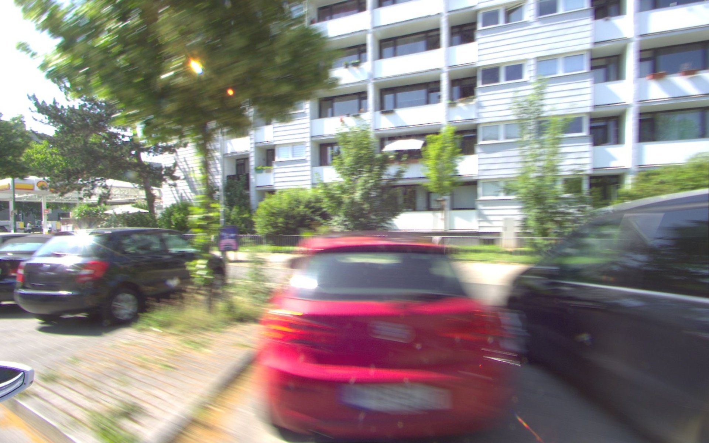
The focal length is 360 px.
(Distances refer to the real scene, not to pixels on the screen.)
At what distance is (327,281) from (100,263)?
397 cm

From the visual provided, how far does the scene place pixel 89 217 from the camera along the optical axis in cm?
2584

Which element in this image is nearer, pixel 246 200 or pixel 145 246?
pixel 145 246

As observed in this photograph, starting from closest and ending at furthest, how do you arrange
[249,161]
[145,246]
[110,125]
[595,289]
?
[595,289]
[110,125]
[145,246]
[249,161]

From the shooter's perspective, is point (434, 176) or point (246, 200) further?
point (246, 200)

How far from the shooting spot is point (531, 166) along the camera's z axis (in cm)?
1418

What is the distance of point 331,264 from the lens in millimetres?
2477

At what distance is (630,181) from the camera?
51.1 ft

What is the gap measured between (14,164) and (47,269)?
9.00 m

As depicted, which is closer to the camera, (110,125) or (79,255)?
(110,125)

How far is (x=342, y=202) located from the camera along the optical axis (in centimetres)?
1497

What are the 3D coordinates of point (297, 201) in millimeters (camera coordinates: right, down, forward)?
(-2632, -1169, 16668)

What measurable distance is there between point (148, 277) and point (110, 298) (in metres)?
0.70

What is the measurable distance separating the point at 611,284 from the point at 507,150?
1623cm

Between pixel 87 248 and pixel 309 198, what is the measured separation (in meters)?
11.2

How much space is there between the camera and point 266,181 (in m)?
22.6

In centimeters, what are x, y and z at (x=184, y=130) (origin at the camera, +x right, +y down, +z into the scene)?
(-219, -121, 466)

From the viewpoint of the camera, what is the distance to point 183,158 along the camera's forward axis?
29109 mm

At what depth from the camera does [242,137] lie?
523 centimetres

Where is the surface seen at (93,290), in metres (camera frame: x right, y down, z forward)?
(-3.84, 0.88, 5.31)

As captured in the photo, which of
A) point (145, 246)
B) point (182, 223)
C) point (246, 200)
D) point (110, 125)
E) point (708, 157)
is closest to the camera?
point (110, 125)

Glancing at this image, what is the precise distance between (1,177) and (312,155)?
1335 centimetres

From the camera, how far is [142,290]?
6.11m
